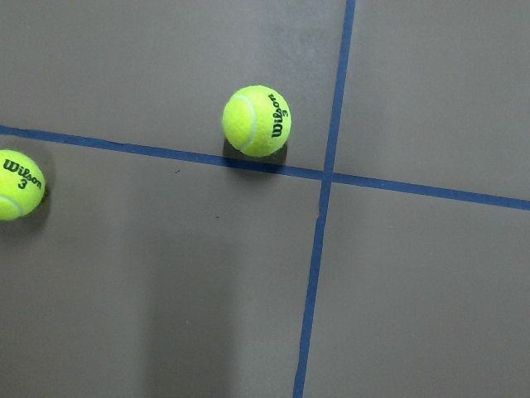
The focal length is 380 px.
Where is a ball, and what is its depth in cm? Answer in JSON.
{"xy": [257, 114], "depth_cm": 34.7}
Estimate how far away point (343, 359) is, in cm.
39.0
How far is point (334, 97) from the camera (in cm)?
41.3
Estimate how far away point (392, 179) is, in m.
0.405
